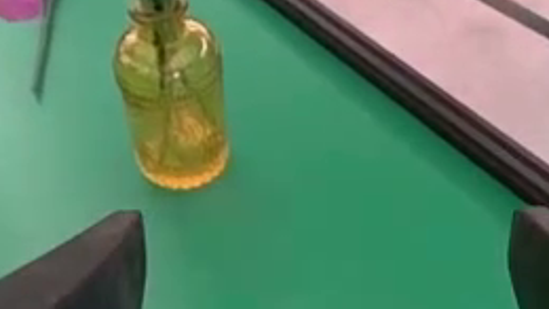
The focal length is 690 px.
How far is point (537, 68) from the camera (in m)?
1.94
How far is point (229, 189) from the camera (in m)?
0.45
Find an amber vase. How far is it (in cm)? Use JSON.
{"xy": [165, 62], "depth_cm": 39.6}
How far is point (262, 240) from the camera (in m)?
0.42
